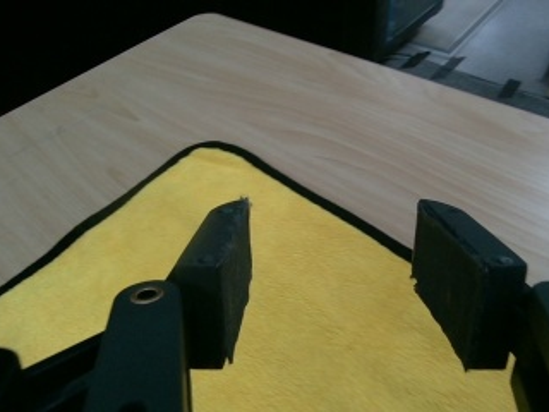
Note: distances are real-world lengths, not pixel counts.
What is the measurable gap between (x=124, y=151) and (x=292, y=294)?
201 mm

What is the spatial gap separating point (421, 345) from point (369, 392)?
0.121 ft

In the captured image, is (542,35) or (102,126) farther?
(542,35)

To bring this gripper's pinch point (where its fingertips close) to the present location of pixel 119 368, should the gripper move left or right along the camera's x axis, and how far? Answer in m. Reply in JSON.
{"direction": "left", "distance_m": 0.039}

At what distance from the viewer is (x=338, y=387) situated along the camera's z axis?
18.5 cm

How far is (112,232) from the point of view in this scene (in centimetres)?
27.1

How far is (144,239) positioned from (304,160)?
0.13 metres

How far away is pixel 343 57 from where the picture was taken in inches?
15.10

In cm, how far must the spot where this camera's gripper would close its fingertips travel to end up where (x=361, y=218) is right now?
14.3

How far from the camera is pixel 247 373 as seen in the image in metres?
0.20

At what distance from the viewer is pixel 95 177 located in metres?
0.31

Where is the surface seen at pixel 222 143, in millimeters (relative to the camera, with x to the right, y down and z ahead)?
(-43, -52, 315)

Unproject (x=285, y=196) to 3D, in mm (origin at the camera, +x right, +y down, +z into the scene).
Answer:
(9, -7, 271)

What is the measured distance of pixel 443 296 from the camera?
0.08m

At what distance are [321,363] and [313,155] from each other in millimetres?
159

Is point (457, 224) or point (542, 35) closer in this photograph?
point (457, 224)

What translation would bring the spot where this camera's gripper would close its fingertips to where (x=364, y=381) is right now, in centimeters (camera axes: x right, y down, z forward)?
(2.8, 8.2, 7.3)

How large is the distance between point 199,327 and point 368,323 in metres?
0.15

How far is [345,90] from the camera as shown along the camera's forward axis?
347 mm

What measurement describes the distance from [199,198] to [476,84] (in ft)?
4.73

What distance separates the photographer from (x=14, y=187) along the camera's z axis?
31.6 cm

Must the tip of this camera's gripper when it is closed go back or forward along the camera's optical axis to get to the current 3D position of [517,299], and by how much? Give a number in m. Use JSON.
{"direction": "back", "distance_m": 0.045}

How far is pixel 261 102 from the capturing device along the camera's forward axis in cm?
35.1

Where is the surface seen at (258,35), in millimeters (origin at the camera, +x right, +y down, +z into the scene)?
(-18, -199, 437)

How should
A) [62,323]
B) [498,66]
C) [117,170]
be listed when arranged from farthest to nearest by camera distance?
[498,66] → [117,170] → [62,323]

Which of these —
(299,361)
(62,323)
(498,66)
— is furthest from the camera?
(498,66)

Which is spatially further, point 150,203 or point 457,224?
point 150,203
